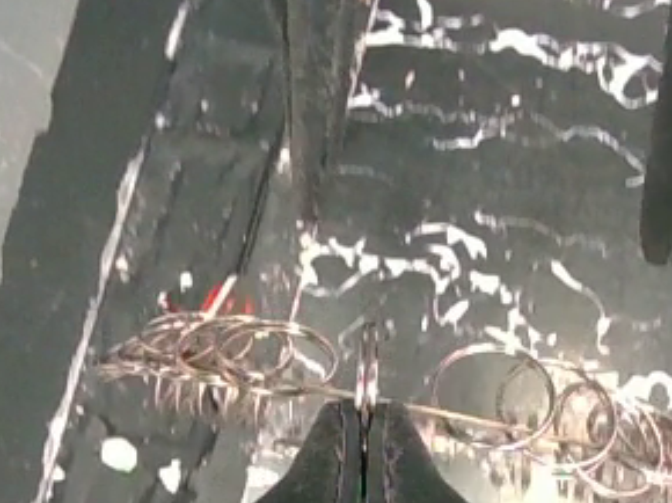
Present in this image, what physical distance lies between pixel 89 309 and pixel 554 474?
0.793 feet

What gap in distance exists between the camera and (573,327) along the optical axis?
436 millimetres

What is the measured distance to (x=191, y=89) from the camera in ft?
1.56

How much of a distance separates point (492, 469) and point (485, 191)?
13.6 cm

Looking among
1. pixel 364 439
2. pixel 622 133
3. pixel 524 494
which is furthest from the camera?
pixel 622 133

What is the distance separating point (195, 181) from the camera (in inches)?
18.39

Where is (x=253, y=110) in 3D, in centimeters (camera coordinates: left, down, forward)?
(4.2, -7.2, 47.2)

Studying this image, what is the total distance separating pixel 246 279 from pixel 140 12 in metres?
0.15

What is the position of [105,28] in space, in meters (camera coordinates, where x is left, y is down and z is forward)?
(0.119, -0.115, 0.483)

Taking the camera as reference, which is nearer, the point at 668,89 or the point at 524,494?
the point at 668,89

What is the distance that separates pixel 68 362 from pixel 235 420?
8.8cm

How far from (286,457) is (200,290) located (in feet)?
0.31

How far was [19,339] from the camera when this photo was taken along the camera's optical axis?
0.46 metres

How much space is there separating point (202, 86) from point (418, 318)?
6.39 inches

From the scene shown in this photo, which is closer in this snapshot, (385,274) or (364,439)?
(364,439)

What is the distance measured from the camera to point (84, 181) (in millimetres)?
469

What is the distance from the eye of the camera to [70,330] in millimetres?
455

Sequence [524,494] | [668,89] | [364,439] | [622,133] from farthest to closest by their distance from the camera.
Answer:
[622,133], [524,494], [668,89], [364,439]

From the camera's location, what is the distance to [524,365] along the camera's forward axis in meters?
0.43

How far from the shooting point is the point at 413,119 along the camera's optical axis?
0.46 meters

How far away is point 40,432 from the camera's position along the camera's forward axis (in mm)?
447

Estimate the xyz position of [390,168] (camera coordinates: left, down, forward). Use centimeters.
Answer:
(-2.8, -4.1, 45.8)
